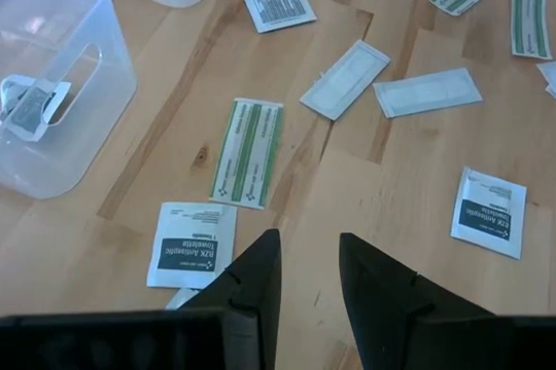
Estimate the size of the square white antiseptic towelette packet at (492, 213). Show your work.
Real span ~ 5.0 cm
Edge pixels: (456, 201), (523, 224)
Apparent span = sqrt((523 - 456)**2 + (224 - 201)**2) = 71 px
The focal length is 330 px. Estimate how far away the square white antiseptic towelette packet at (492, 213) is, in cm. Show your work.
Depth = focal length * real span / apparent span = 330 * 5.0 / 71 = 23.2 cm
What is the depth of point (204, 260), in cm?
21.6
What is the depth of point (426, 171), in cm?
25.2
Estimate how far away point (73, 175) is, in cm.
22.8
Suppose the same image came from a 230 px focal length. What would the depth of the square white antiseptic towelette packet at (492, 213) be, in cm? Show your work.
Depth = focal length * real span / apparent span = 230 * 5.0 / 71 = 16.2 cm
